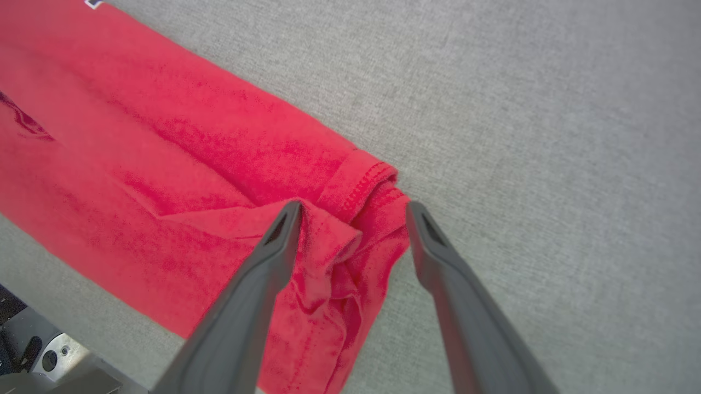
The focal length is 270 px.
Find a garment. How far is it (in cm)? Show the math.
Pixel: (159, 157)
Edge pixels: (111, 293), (242, 80)
Size in pixels = sqrt((242 - 111)^2 + (293 - 80)^2) = 250 px
Actual size ≈ 14.0 cm
Depth = focal length * actual size / size in pixels = 270 * 14.0 / 250 = 15.1 cm
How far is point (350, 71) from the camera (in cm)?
15.5
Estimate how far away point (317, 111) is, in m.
0.151
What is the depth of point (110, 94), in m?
0.155
